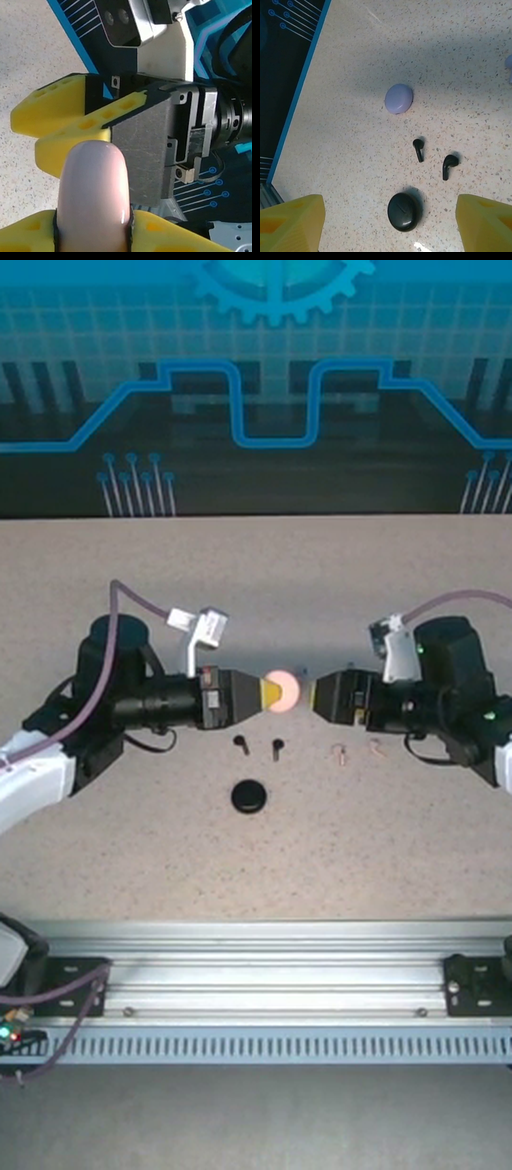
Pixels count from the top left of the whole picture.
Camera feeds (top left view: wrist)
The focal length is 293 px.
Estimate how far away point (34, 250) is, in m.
0.069
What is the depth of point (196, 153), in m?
0.170
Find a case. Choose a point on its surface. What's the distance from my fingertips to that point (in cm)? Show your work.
Where the fingertips would meet: at (93, 228), depth ≈ 9.3 cm
Case: at (92, 189), depth ≈ 7.6 cm
Forward = object depth − fingertip depth = 7.6 − 9.3 = -1.7 cm
Right of the fingertips ≈ 0.0 cm
Down from the fingertips ≈ -1.6 cm
Total distance = √(forward² + right² + down²) = √((-1.7)² + 0.0² + (-1.6)²) = 2.3 cm
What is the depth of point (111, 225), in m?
0.074
